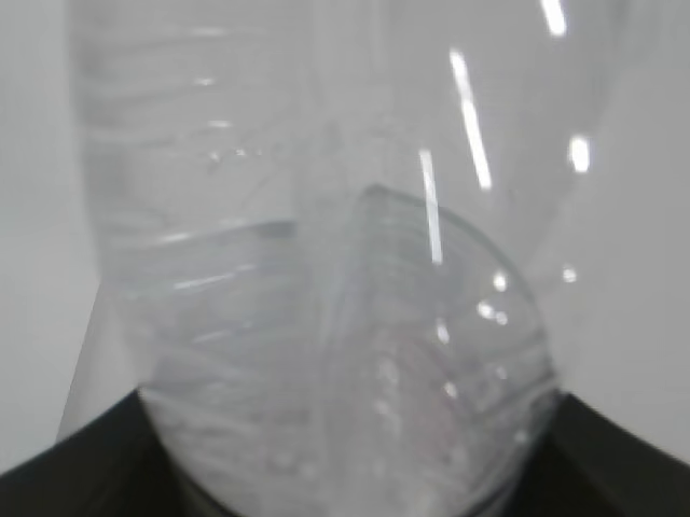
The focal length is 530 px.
depth offset the spot at 118,360 relative to the spot at 10,71	6.7 centimetres
lens-to-spot at 63,274 distance	44.3 centimetres
depth at the spot at 110,339	45.7 centimetres
the spot at 31,49 camera range	40.5 centimetres
